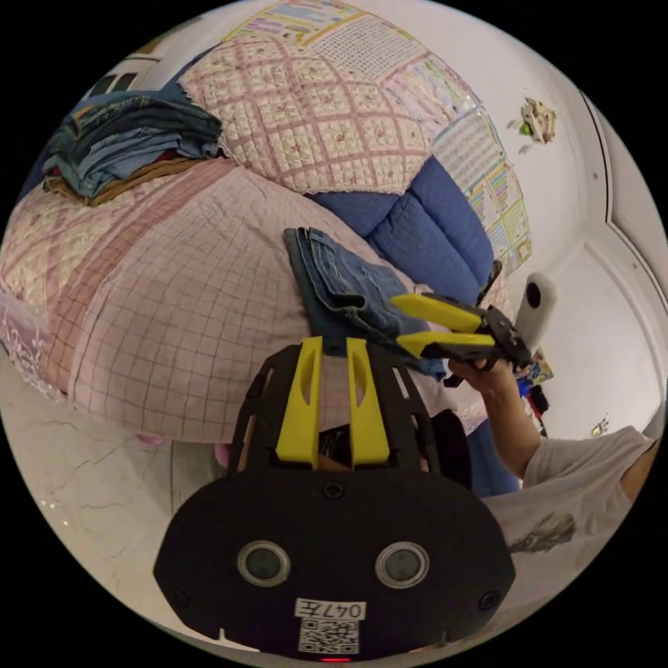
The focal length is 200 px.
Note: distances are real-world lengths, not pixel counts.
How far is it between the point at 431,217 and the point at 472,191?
96.7cm

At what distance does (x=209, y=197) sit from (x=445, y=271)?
4.599ft

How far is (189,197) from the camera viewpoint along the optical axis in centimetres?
31.0

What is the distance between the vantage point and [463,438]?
0.473m

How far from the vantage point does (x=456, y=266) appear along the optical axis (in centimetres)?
125.5

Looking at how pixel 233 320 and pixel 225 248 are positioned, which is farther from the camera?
pixel 225 248

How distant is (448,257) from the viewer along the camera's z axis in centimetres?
117.4

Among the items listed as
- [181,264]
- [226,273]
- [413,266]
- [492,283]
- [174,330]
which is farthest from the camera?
[492,283]

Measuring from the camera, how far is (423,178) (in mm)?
842

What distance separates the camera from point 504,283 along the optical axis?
1.602m

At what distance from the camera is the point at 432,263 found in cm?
114.2

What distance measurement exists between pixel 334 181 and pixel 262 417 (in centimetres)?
95.7

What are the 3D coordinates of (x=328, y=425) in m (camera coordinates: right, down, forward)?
(-0.014, 0.133, 0.285)

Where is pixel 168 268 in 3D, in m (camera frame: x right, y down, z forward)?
(-0.243, -0.101, 0.208)

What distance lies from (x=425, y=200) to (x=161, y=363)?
1.353m

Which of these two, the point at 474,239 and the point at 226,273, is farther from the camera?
the point at 474,239

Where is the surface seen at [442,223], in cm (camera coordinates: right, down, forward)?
(68.6, -75.6, 104.1)

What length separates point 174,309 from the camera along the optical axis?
19.7cm

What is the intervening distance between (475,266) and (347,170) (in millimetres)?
1325

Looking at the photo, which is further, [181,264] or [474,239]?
[474,239]

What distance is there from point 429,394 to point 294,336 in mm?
451

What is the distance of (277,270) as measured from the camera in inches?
14.69

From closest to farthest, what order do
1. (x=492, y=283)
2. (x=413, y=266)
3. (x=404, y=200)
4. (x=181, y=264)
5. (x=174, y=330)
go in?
(x=174, y=330), (x=181, y=264), (x=404, y=200), (x=413, y=266), (x=492, y=283)
